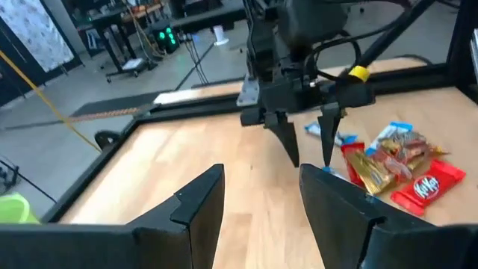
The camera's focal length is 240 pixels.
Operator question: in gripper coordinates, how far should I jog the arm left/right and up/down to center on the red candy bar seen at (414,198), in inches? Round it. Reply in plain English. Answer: In gripper coordinates, pointing the fingers straight at the red candy bar seen at (414,198) calls for a shift of 8 in to the right and 5 in down.
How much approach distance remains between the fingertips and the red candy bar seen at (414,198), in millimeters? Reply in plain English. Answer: Moving straight along its axis, the tool tip reaches the level of the red candy bar seen at (414,198) after 156 mm.
